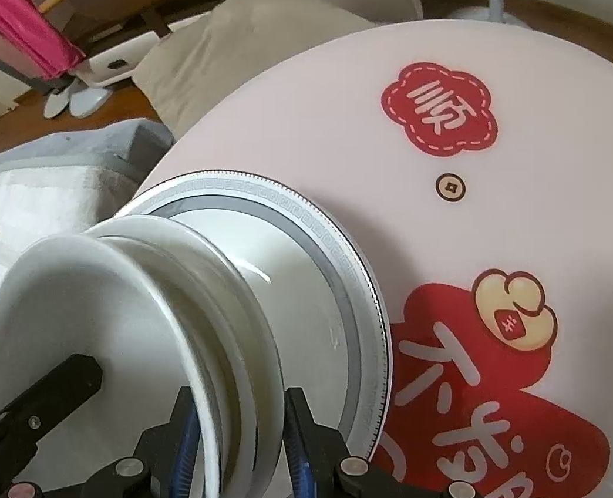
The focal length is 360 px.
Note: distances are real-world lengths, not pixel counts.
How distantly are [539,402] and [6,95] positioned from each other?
11.199ft

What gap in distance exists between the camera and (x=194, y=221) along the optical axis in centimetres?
18.9

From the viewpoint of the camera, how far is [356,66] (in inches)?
8.82

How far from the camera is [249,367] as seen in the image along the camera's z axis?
0.10m

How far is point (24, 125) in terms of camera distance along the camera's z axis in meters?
1.88

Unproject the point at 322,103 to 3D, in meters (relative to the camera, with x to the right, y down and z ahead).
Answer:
(0.013, -0.095, 0.223)

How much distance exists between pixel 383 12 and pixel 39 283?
112.8cm

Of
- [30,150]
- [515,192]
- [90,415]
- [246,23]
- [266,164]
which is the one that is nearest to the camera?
[90,415]

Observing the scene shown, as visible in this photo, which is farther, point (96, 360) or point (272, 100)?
point (272, 100)

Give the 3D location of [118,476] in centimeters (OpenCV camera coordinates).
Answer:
(-4.0, 4.9, 6.0)

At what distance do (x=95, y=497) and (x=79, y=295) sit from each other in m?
0.10

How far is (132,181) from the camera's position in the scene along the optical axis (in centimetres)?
66.0

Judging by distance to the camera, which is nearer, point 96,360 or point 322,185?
point 96,360

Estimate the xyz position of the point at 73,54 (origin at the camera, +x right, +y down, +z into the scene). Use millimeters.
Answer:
(-932, -899, 1166)

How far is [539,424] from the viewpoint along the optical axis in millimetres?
135

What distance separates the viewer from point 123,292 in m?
0.13

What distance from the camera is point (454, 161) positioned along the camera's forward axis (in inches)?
7.35

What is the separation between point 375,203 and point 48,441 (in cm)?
20.4

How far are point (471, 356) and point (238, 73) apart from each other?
0.57 metres

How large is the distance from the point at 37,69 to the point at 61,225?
4.319ft

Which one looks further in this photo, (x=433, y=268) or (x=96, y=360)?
(x=433, y=268)

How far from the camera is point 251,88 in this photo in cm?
24.6

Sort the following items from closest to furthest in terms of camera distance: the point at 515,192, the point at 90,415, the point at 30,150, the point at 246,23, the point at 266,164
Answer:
1. the point at 90,415
2. the point at 515,192
3. the point at 266,164
4. the point at 246,23
5. the point at 30,150
